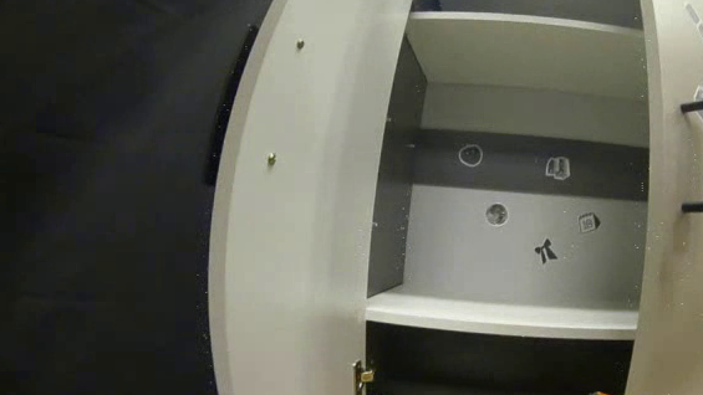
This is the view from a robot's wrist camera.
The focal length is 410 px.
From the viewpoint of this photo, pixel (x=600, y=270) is 0.59 m away.
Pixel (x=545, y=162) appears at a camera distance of 0.64 m.
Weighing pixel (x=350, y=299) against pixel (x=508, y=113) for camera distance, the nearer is pixel (x=350, y=299).
